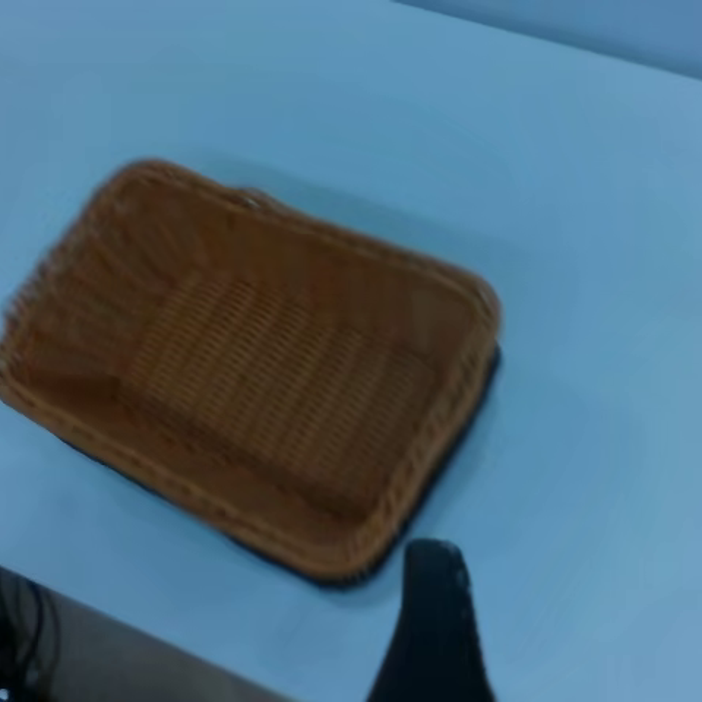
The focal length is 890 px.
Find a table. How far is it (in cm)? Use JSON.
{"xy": [612, 221], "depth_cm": 67.2}
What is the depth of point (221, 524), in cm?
49.0
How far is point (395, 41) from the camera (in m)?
0.754
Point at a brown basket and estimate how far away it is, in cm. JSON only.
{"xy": [253, 366], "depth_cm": 65.1}
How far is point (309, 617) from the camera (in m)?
0.609
